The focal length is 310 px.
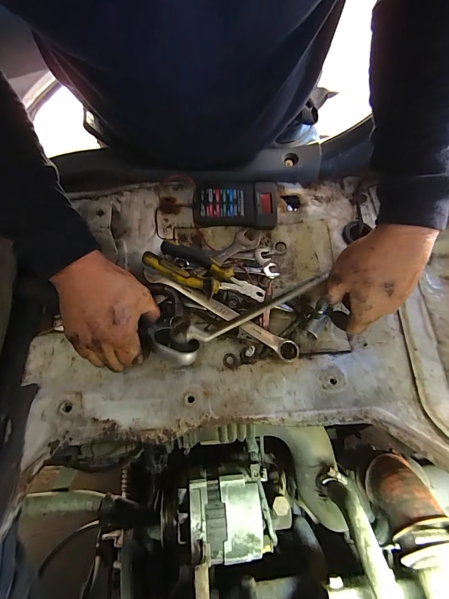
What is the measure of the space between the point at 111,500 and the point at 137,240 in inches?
21.72

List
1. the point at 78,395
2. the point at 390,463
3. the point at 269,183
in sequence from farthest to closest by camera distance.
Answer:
the point at 269,183 → the point at 390,463 → the point at 78,395

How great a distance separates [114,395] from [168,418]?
0.069m

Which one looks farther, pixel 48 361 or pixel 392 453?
pixel 392 453

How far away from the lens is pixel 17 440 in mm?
334

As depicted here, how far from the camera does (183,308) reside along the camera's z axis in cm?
41.0

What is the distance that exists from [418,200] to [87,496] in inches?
30.62

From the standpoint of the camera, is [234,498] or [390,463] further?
[234,498]

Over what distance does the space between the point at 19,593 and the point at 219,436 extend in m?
0.272

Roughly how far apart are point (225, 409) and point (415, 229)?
0.270m

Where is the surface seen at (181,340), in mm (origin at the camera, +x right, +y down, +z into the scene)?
(-49, 47, 361)

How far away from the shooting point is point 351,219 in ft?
1.562

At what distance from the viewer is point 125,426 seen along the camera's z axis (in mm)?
348

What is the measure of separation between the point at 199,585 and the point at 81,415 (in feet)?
0.937

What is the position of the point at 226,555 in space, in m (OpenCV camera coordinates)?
(0.002, 0.376, 0.463)

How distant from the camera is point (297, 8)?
21.8cm

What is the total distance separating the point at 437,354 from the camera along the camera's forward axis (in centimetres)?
39.0

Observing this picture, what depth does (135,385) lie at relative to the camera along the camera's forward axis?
37.4cm

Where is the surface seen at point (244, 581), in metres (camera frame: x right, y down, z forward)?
(0.029, 0.407, 0.454)

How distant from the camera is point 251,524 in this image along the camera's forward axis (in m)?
0.470

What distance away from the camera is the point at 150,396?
364 mm

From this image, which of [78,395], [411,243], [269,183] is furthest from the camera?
[269,183]

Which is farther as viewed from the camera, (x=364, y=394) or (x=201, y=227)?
(x=201, y=227)
